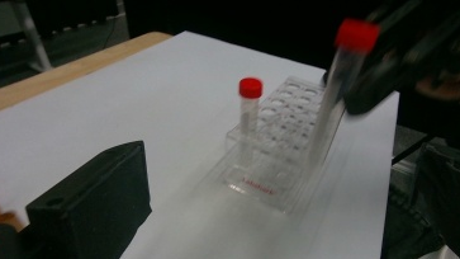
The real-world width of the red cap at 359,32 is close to 0.8in.
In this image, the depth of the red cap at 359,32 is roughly 6.0in.
